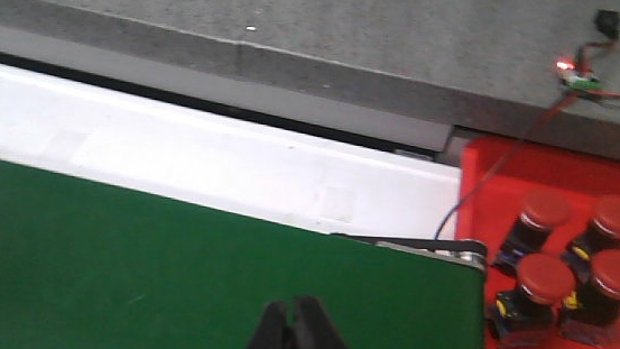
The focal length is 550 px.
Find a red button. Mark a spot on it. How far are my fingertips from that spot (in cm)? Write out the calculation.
Where the fingertips would meet: pixel (301, 344), depth ~ 11.7 cm
Red button: pixel (545, 277), depth ~ 37.3 cm
Forward = object depth - fingertip depth = 37.3 - 11.7 = 25.6 cm
Right of the fingertips ~ 17.0 cm
Down from the fingertips ~ 2.5 cm
Distance = sqrt(forward**2 + right**2 + down**2) = sqrt(25.6**2 + 17.0**2 + 2.5**2) = 30.8 cm
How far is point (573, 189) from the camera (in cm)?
53.9
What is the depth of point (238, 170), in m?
0.539
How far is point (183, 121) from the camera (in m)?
0.585
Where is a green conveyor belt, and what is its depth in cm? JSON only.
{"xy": [127, 292], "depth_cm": 35.7}
